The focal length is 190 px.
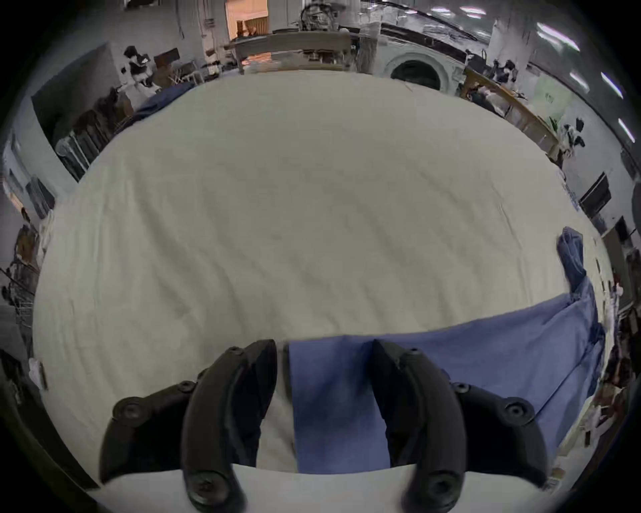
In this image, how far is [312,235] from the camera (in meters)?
0.145

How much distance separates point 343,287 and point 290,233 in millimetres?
57

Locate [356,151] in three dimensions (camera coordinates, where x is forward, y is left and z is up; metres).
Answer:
(0.197, -0.042, 0.122)

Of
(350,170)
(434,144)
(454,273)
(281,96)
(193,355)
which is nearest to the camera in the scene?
(193,355)

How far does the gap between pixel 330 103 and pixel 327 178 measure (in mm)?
216

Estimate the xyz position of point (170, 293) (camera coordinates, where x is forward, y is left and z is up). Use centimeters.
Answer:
(11.8, 11.8, -2.8)

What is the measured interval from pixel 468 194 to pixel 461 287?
0.425 feet

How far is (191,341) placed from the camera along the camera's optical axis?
4.12 inches

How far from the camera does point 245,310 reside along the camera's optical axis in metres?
0.118

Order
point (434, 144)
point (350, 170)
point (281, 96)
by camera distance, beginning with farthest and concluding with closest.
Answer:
point (281, 96) > point (434, 144) > point (350, 170)

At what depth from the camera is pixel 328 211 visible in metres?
0.156

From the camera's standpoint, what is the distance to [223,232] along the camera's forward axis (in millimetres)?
142

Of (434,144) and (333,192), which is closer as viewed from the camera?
(333,192)

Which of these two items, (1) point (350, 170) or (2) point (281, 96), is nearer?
(1) point (350, 170)

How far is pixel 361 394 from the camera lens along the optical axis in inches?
4.03

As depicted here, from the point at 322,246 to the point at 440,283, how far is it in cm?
10.0

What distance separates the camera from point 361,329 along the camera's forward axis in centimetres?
12.0

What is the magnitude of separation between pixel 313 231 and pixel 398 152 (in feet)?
0.533

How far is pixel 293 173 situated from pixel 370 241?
0.326 feet

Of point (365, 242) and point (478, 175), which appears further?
point (478, 175)

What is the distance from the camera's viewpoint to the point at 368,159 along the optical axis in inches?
7.54

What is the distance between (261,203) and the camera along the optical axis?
0.156 metres

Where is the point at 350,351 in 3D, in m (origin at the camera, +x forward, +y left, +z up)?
(0.114, -0.019, -0.062)
